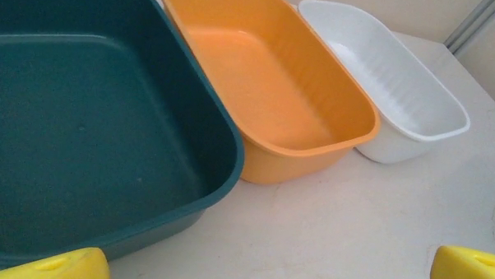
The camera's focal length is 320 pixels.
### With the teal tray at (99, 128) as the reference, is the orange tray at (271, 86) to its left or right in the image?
right

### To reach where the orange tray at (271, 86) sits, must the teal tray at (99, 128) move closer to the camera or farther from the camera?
farther

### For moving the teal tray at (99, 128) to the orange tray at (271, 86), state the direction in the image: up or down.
up

